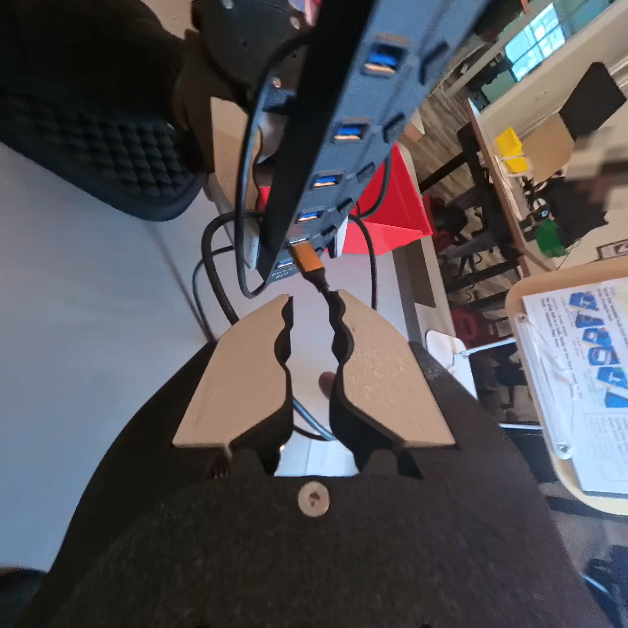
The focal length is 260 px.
<question>What depth would a depth sensor at the camera report for point (x=446, y=116)? Report lengths in mm.</question>
<answer>4396 millimeters.</answer>
<question>Give me the depth of point (x=574, y=415). Report lengths in mm.</question>
<answer>375 millimeters.</answer>
<question>What's the z-distance of point (x=539, y=178) from the camera? Report lengths in mm.</question>
<answer>1641 millimeters.</answer>
<question>Which of point (x=514, y=63) and point (x=339, y=370) is at the front, depth-wise?</question>
<answer>Point (x=339, y=370).</answer>
<question>i need the depth for point (x=355, y=8)
Report lengths in mm.</question>
<answer>70 millimeters.</answer>
